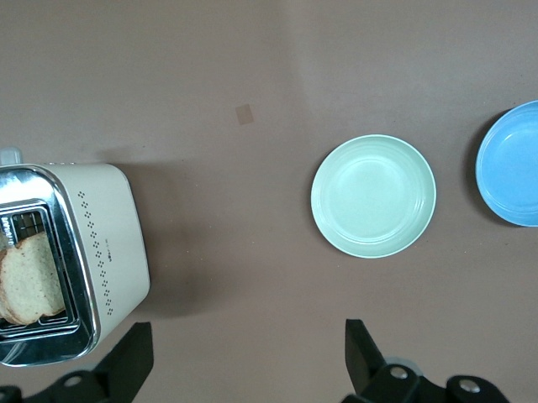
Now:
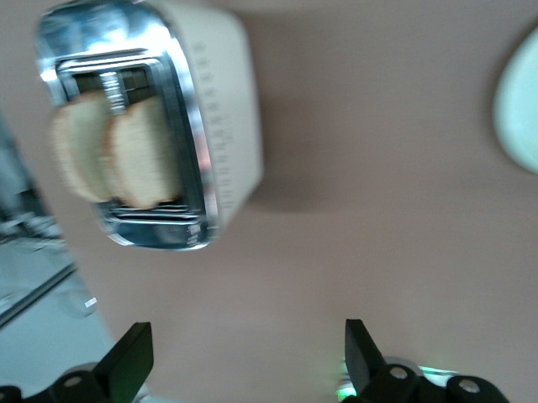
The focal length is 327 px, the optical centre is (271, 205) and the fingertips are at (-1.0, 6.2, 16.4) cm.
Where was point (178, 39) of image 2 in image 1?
[60, 192]
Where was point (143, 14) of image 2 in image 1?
[33, 178]
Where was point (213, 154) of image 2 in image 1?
[92, 271]
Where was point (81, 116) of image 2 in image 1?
out of view
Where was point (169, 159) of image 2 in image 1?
[54, 279]
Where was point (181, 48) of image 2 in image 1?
[62, 197]
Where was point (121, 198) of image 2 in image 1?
[3, 318]
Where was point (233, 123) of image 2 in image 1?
[111, 246]
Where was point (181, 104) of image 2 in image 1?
[64, 236]
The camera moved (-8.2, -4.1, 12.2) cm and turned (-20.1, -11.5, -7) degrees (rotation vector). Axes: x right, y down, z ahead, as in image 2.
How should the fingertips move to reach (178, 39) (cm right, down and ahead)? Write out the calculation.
Match in image 1: (60, 192)
Lens distortion: small, but the shift is too small to rely on once the turn is undone
Depth by eye ~ 26.2 cm
Right of the camera ~ -7.5 cm
Down from the camera ~ -13.5 cm
From the fingertips = (right, down, depth) - fingertips = (-7.5, -13.5, 26.2) - (-1.0, 6.2, 16.4) = (-6.5, -19.7, 9.8) cm
Is that point where the fingertips would close? no
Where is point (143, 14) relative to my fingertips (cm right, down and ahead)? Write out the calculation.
Match in image 1: (33, 178)
Lens distortion: small, but the shift is too small to rely on once the turn is undone
Depth by eye ~ 25.3 cm
Right of the camera ~ -10.1 cm
Down from the camera ~ -14.9 cm
From the fingertips = (right, down, depth) - fingertips = (-10.1, -14.9, 25.3) - (-1.0, 6.2, 16.4) = (-9.1, -21.1, 8.9) cm
Is that point where the fingertips would close? no
